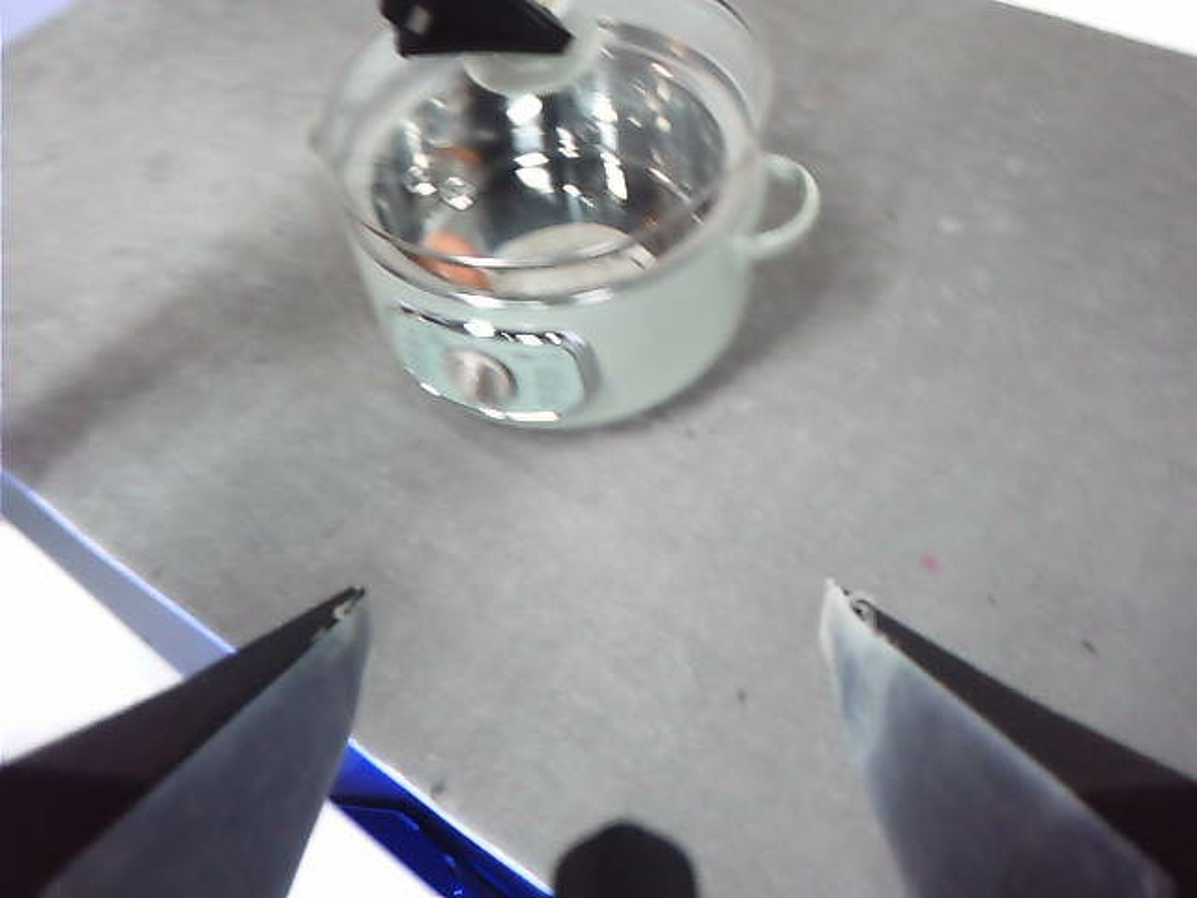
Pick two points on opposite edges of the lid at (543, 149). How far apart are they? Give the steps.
True span ≈ 25.1 cm
Edges: (318, 149), (754, 149)
Span in the image = 754 - 318 = 436 px
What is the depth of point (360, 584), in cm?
48.5
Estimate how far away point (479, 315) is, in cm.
42.3
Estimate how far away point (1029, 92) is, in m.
0.66
